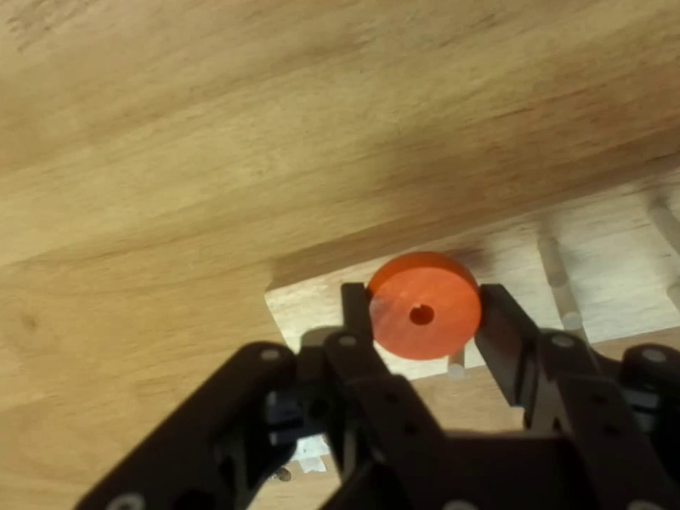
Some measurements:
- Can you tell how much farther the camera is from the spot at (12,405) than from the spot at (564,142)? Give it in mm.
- 125 mm
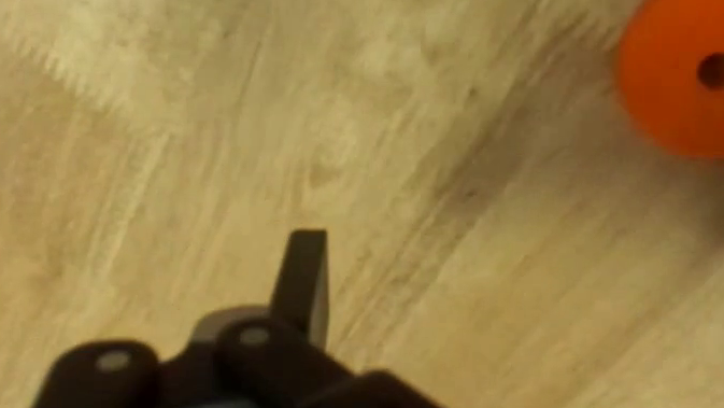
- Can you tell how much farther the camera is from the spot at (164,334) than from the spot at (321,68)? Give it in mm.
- 45 mm
